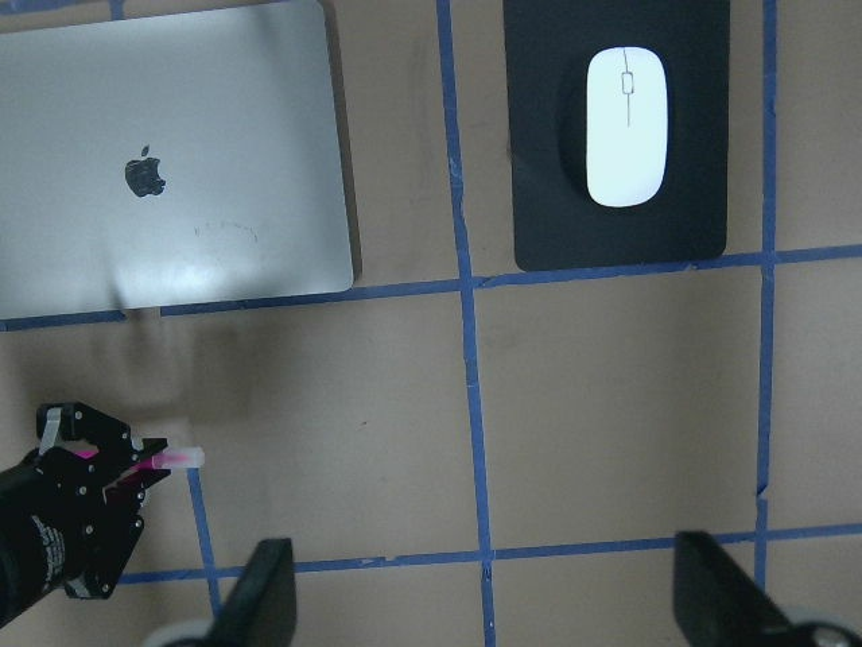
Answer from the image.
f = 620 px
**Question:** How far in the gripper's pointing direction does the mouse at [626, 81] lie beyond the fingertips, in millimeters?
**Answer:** 307 mm.

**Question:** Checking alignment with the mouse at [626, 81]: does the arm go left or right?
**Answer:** Right.

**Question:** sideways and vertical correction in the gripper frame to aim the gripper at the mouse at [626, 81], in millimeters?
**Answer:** Right by 126 mm, up by 205 mm.

